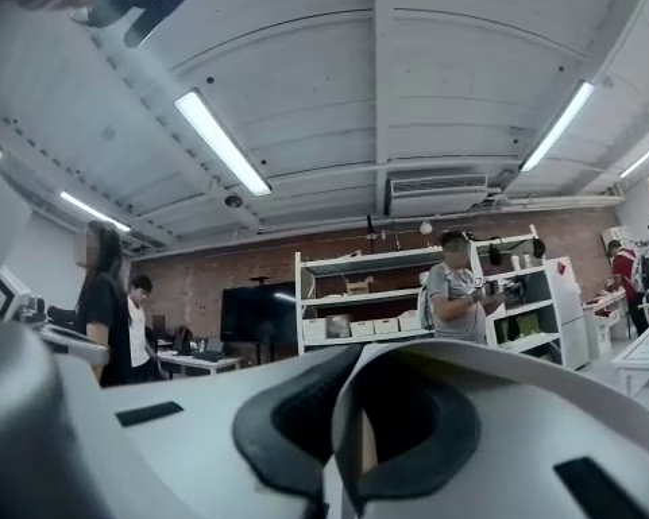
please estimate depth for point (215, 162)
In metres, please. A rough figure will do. 2.1 metres
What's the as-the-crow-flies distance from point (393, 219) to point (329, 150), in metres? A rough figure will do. 1.3 metres
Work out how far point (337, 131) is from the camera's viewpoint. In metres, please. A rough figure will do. 1.7 metres
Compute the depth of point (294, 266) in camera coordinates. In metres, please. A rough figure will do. 3.1 metres
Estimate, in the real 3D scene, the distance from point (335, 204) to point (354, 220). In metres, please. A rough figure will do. 0.4 metres
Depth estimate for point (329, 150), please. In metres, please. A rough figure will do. 2.0 metres
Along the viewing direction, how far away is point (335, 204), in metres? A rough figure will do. 3.0 metres
